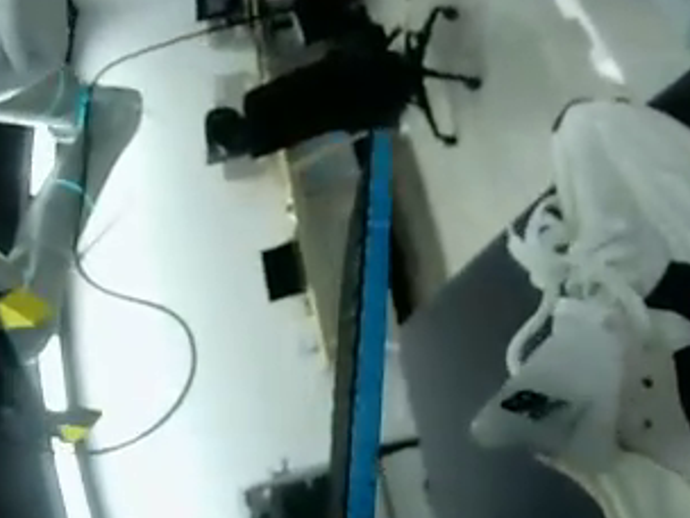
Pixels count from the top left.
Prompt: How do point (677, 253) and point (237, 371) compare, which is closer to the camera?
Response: Point (677, 253)

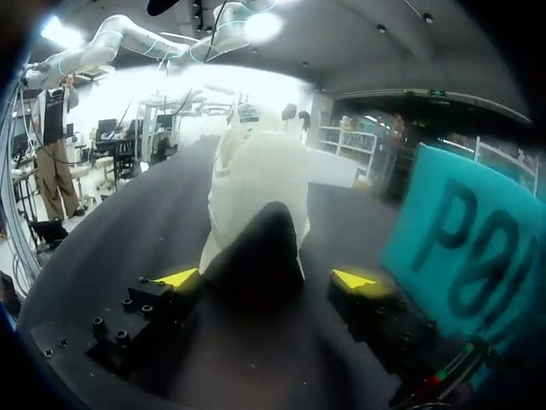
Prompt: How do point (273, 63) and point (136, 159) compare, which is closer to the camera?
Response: Point (136, 159)

